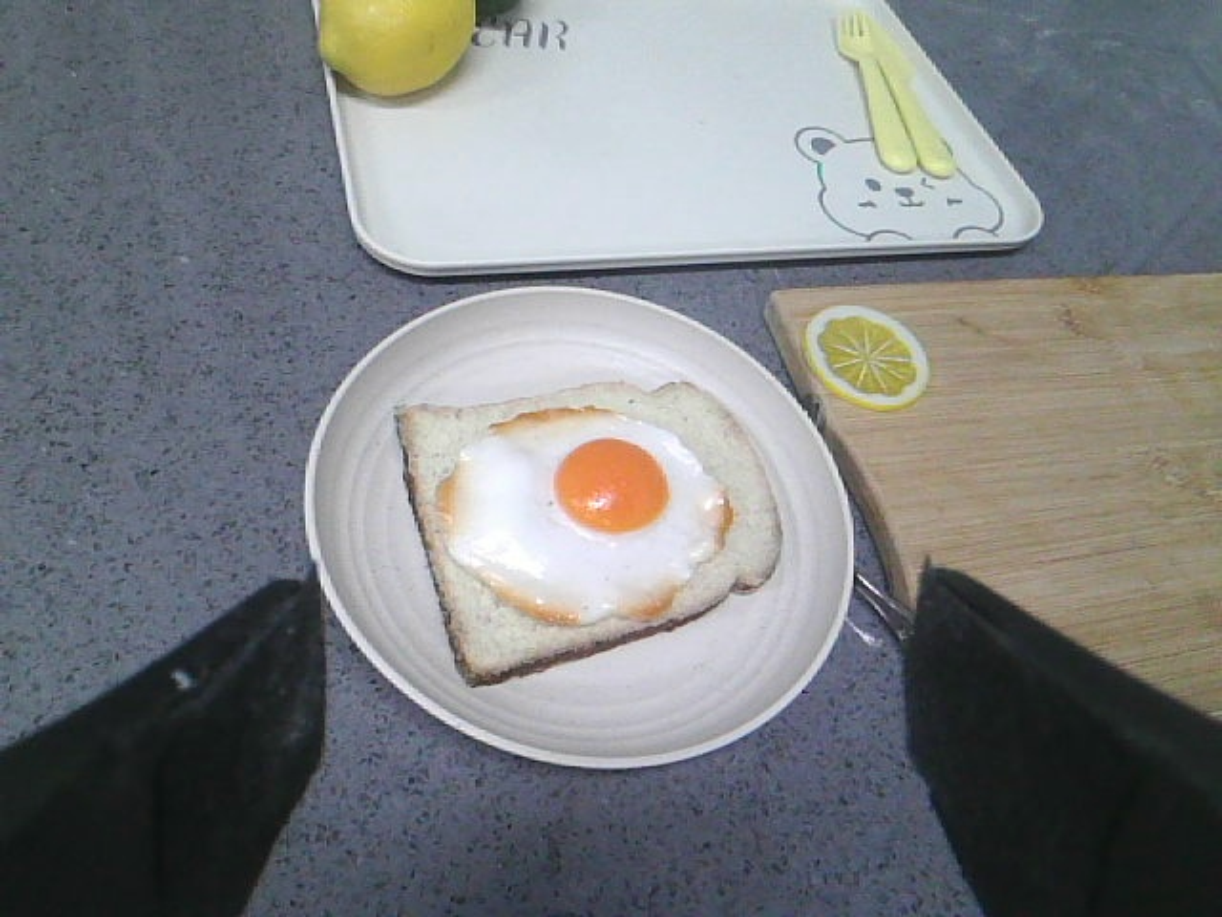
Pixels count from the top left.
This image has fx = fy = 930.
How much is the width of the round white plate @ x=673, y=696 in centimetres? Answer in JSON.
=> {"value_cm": 19.6}
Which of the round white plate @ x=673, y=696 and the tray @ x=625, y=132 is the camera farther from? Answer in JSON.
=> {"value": "tray"}
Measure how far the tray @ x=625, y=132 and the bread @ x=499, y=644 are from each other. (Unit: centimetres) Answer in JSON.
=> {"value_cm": 31.2}
